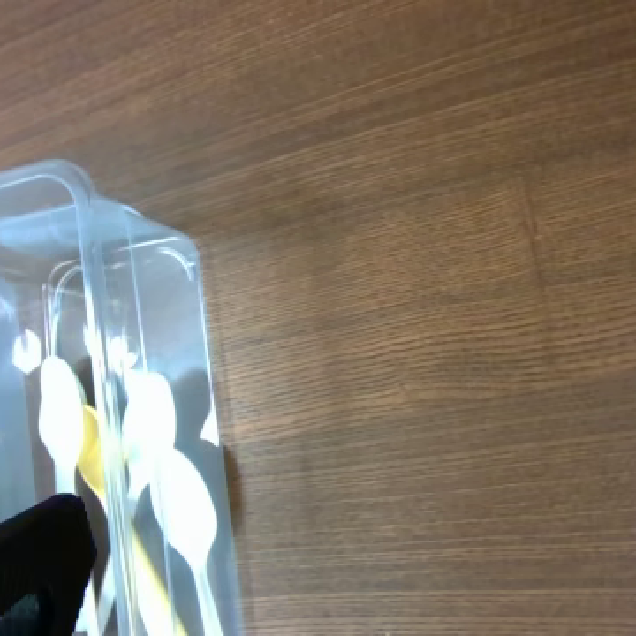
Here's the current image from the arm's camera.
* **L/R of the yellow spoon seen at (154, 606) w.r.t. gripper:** left
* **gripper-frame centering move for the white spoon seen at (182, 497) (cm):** left 10.0 / down 14.4
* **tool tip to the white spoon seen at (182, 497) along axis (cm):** 16.5
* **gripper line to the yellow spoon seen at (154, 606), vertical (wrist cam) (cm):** down 20.5
